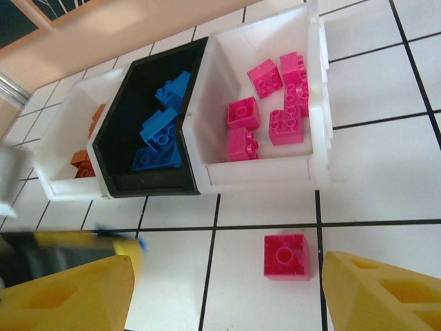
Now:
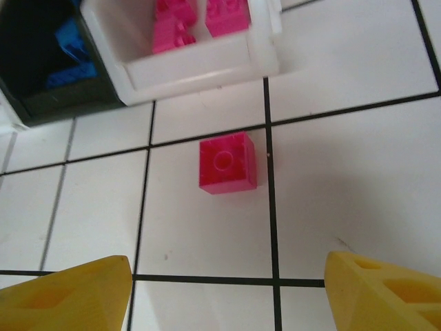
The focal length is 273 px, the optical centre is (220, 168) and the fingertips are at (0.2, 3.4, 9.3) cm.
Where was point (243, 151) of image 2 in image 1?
[302, 250]
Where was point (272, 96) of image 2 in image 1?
[322, 203]
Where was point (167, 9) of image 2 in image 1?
[238, 119]
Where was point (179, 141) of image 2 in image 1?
[241, 227]
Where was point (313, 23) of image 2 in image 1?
[356, 144]
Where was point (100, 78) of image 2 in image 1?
[185, 173]
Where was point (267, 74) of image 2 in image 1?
[320, 187]
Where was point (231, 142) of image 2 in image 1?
[292, 241]
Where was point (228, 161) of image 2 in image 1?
[288, 256]
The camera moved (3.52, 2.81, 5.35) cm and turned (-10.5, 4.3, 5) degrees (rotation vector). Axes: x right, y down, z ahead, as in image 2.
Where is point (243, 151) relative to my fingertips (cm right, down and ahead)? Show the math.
In image 1: (302, 250)
Lens distortion: small
Without the rotation = (302, 250) rotated by (10.5, -4.3, -5) degrees = (282, 191)
Disparity in y = 191 - 151 = 40 px
Pixels from centre = 191 - 168 = 23 px
Depth = (focal length × move down - pixels from centre × move ahead) / disparity = (273 × 2.81 - 23 × 5.35) / 40 = (767.13 - 123.05) / 40 = 644.08 / 40 = 16.1 cm
Right of the camera = (x - centre x) × depth / focal length = (243 - 220) × 16.1 / 273 = 1.4 cm
Down from the camera = (y - centre y) × depth / focal length = (151 - 168) × 16.1 / 273 = -1.0 cm
From the fingertips = (right, down, depth) - fingertips = (1.4, -1.0, 16.1) - (0.2, 3.4, 9.3) = (1.2, -4.4, 6.8) cm
Between the fingers? no
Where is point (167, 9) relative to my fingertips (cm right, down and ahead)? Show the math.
In image 1: (238, 119)
Lens distortion: small
Without the rotation = (238, 119) rotated by (10.5, -4.3, -5) degrees = (211, 65)
Disparity in y = 65 - 9 = 56 px
Pixels from centre = 65 - 168 = -103 px
Depth = (focal length × move down - pixels from centre × move ahead) / disparity = (273 × 2.81 - (-103) × 5.35) / 56 = (767.13 - (-551.05)) / 56 = 1318.18 / 56 = 23.5 cm
Right of the camera = (x - centre x) × depth / focal length = (167 - 220) × 23.5 / 273 = -4.6 cm
Down from the camera = (y - centre y) × depth / focal length = (9 - 168) × 23.5 / 273 = -13.7 cm
From the fingertips = (right, down, depth) - fingertips = (-4.6, -13.7, 23.5) - (0.2, 3.4, 9.3) = (-4.8, -17.1, 14.2) cm
Between the fingers? no
